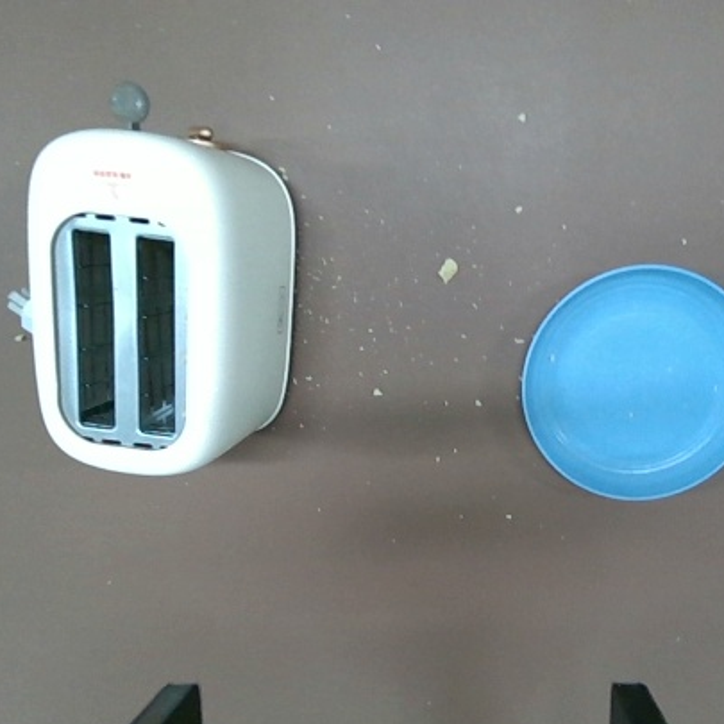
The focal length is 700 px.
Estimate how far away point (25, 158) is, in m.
0.578
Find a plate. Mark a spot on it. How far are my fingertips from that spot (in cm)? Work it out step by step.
Where the fingertips would meet: pixel (408, 699), depth ≈ 16.4 cm
Plate: pixel (644, 376), depth ≈ 59.4 cm
Forward = object depth − fingertip depth = 59.4 − 16.4 = 43.0 cm
Right of the fingertips ≈ 17.5 cm
Down from the fingertips ≈ -11.4 cm
Distance = √(forward² + right² + down²) = √(43.0² + 17.5² + (-11.4)²) = 47.8 cm
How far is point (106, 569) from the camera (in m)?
0.680
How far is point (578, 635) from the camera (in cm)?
67.1
